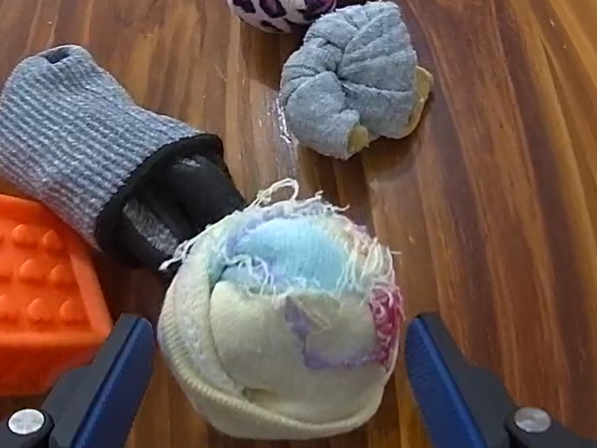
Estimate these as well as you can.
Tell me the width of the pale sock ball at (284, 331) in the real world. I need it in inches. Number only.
2.4
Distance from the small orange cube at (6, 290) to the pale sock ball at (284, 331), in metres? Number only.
0.082
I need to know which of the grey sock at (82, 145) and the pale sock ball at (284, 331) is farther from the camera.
grey sock
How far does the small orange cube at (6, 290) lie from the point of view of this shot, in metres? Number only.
0.126
